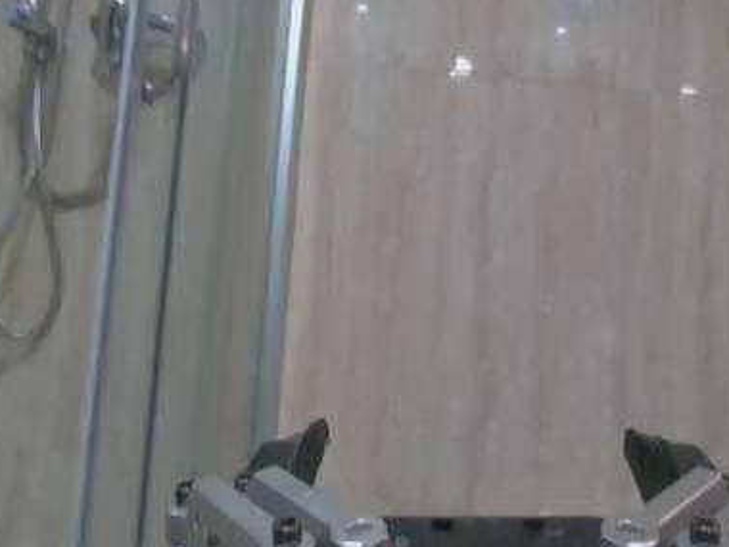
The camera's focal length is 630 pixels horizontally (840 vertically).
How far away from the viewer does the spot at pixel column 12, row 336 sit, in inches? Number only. 43.4
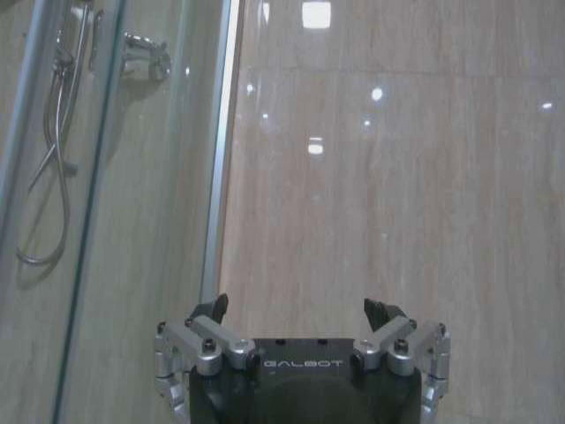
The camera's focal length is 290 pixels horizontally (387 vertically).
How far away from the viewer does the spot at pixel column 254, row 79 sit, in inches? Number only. 27.4
